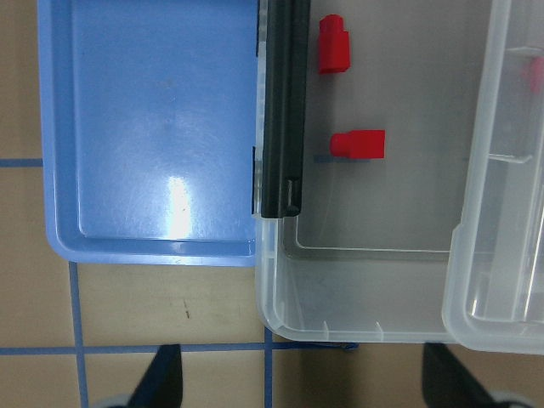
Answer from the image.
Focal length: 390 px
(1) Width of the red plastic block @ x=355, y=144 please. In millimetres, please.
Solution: Approx. 31 millimeters
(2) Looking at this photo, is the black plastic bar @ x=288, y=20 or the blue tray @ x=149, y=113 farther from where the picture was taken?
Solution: The blue tray
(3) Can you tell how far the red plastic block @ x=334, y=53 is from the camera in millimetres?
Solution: Approx. 418 millimeters
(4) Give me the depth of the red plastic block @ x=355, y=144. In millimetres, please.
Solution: Approx. 430 millimeters
